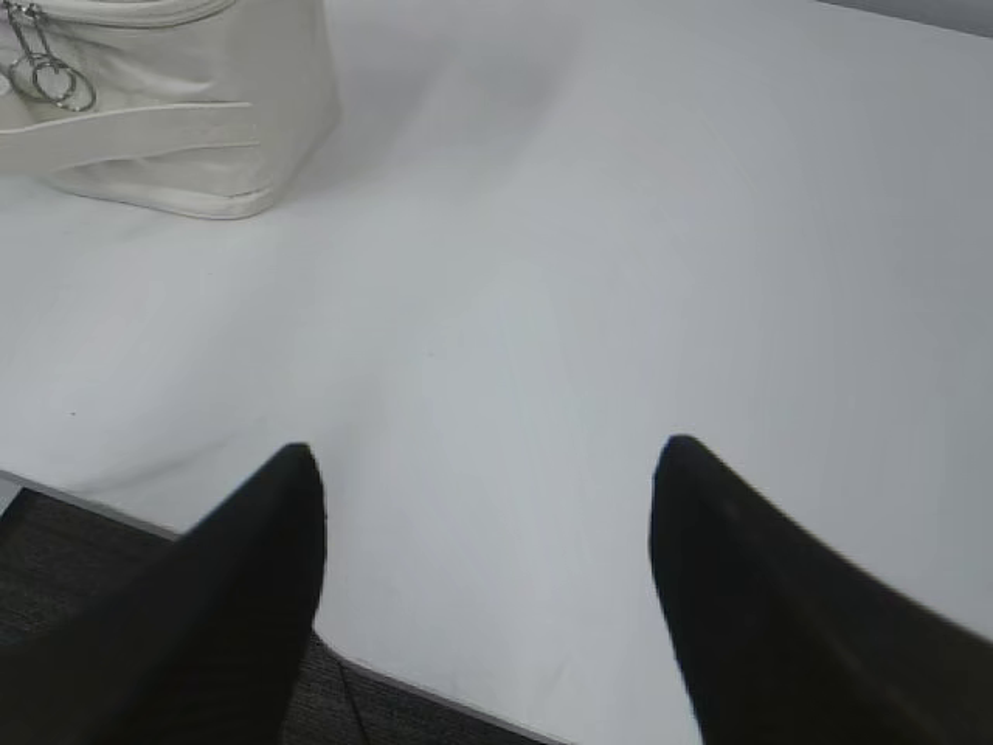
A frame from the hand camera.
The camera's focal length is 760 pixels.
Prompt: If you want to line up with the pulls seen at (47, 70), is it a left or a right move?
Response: left

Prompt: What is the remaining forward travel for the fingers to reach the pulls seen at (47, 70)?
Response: 31.6 centimeters

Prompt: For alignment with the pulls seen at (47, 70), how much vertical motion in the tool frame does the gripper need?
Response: up 3.9 centimeters

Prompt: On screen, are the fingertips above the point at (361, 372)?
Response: no

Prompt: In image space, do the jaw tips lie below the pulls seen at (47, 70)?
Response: yes

